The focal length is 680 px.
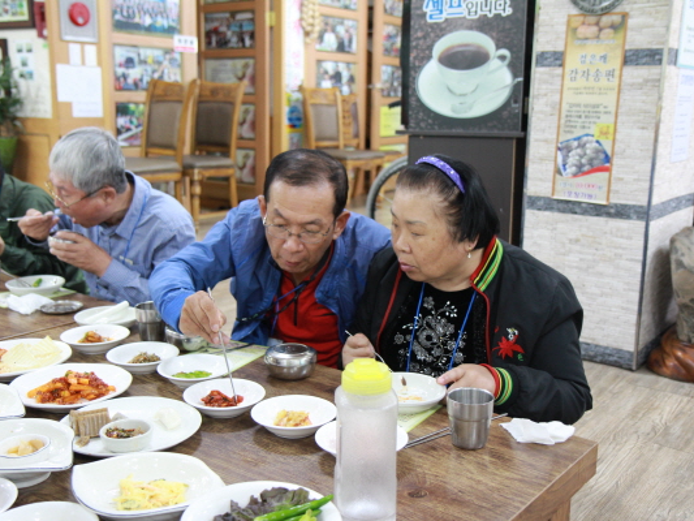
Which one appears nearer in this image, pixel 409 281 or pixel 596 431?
pixel 409 281

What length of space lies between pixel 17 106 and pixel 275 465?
4.87 metres

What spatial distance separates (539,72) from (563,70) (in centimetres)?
12

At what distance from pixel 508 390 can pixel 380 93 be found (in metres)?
7.21

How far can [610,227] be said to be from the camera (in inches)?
127

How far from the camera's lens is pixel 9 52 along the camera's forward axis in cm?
505

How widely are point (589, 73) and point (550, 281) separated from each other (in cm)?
196

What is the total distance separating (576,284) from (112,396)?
2.55 metres

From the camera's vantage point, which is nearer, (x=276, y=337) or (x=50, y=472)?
(x=50, y=472)

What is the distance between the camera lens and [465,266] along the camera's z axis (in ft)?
5.46

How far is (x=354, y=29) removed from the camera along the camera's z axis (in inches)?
304

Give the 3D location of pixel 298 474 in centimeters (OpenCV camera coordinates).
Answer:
(-8, 35, 110)

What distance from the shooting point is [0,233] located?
111 inches

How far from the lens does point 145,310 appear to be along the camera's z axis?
1.77m

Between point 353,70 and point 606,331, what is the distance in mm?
5322

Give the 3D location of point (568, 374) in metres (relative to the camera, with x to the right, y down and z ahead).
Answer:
(0.49, 0.25, 1.51)

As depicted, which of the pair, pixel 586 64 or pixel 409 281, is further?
pixel 586 64

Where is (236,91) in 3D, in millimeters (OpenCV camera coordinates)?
(-937, -1428, 5777)

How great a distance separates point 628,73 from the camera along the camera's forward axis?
3.07 m

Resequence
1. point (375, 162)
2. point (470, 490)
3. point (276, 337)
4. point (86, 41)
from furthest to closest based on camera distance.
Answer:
point (375, 162) → point (86, 41) → point (276, 337) → point (470, 490)

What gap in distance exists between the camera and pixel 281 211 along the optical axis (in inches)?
66.0

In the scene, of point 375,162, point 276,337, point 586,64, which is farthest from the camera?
point 375,162

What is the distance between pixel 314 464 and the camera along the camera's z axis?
3.74 ft
